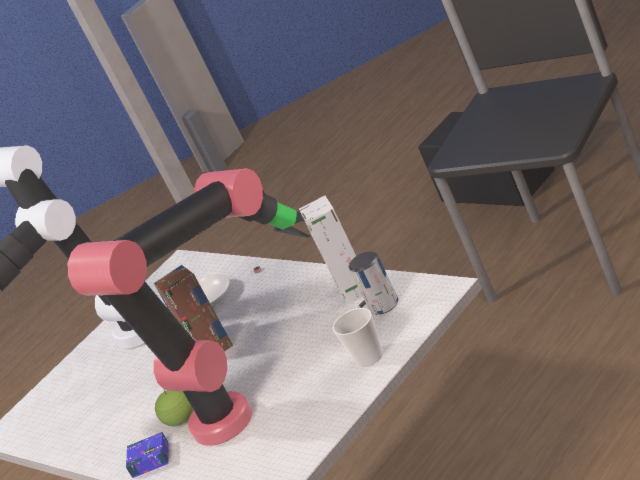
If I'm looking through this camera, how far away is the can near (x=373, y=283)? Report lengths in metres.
3.14 m.
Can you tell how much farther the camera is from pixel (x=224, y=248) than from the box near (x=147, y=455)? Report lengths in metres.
2.20 m.
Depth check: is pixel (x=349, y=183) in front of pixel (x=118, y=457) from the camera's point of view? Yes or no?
No.
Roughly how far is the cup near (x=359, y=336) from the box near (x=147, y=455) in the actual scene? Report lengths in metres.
0.49 m.
